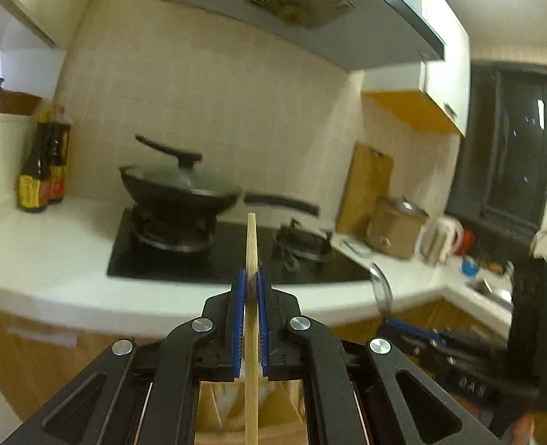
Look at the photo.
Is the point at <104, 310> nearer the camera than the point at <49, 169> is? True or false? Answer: True
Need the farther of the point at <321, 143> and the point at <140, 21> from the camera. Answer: The point at <321, 143>
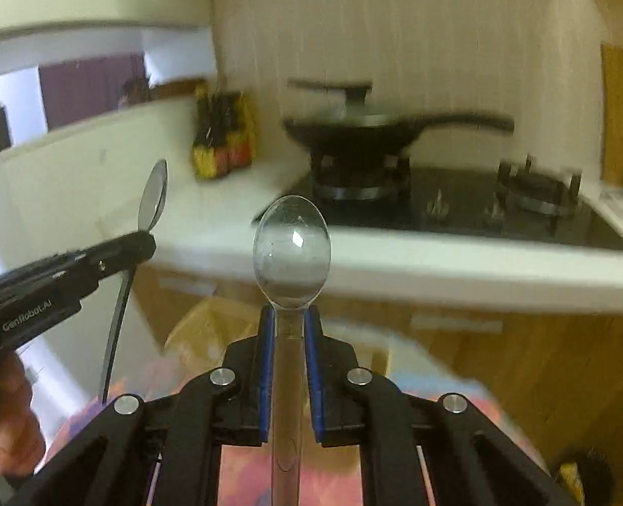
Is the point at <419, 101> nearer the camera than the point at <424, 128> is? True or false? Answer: False
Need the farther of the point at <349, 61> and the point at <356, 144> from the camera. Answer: The point at <349, 61>
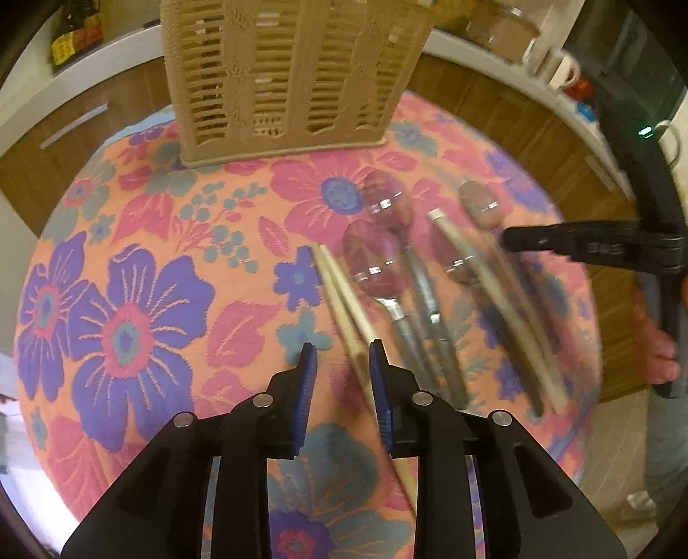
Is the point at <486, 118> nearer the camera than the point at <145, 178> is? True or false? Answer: False
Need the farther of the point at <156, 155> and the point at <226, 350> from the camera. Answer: The point at <156, 155>
